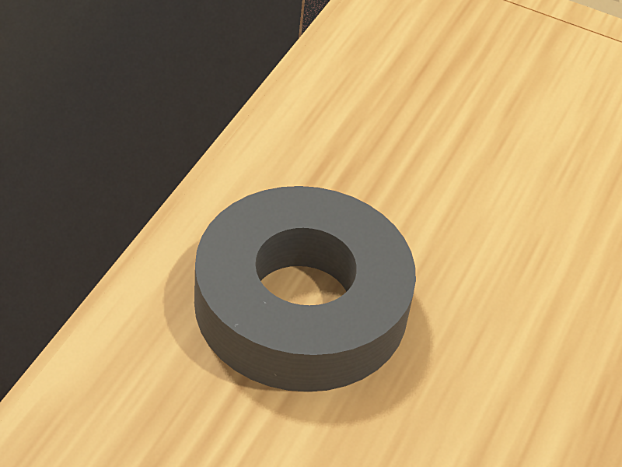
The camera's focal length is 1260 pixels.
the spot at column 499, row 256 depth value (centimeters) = 43
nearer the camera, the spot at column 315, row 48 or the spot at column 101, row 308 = spot at column 101, row 308
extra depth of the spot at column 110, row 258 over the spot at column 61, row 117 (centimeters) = 20
